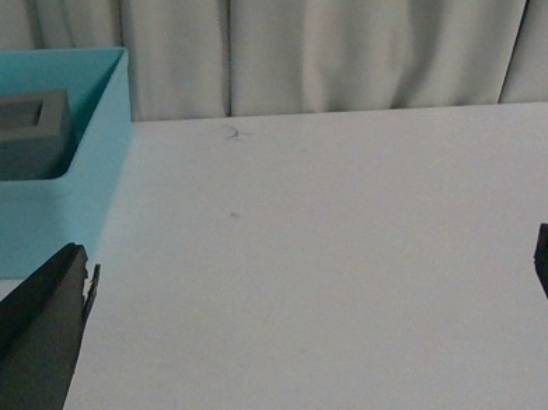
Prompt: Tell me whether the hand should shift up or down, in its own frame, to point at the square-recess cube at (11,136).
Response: Down.

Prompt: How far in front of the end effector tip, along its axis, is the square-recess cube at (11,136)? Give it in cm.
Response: About 33.7 cm.

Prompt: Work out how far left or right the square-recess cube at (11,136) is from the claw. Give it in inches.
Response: Left: 8.3 in.

